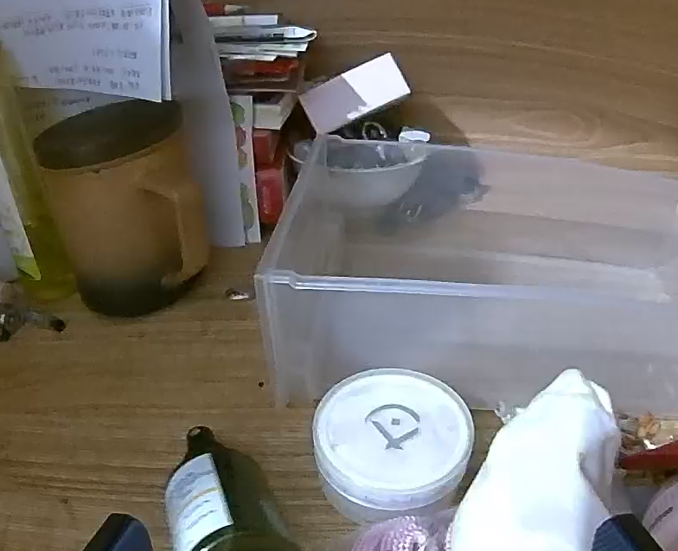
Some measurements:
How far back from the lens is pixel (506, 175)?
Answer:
33.1 centimeters
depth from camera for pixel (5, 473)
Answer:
21.4 centimeters
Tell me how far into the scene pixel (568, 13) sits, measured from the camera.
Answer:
37.5 centimeters
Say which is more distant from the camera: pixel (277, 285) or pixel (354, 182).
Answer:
pixel (354, 182)
